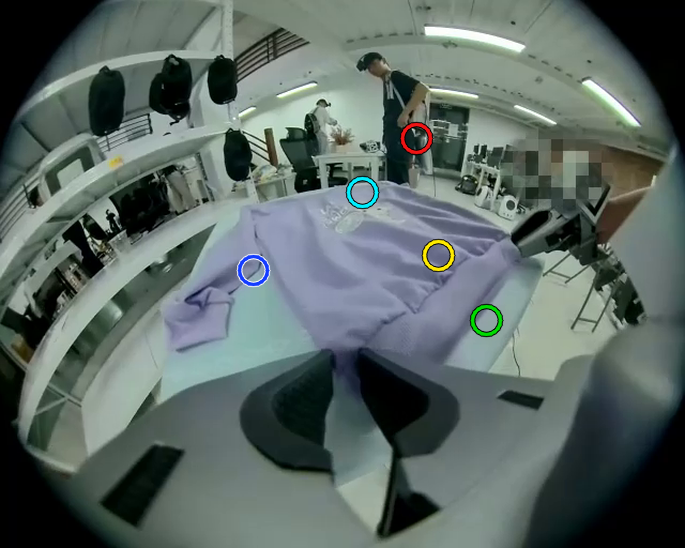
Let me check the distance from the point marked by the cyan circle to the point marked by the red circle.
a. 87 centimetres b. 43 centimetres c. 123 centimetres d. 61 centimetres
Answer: c
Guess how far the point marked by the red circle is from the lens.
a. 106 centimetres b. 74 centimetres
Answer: a
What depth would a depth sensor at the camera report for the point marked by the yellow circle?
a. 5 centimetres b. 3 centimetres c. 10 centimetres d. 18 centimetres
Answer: d
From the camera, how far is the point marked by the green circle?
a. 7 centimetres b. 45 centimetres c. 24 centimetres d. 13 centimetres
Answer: d
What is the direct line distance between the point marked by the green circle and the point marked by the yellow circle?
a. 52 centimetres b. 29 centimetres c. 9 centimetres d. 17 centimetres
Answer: c
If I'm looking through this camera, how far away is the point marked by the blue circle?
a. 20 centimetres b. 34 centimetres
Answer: a
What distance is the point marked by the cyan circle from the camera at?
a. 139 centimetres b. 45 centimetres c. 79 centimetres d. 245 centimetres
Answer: b
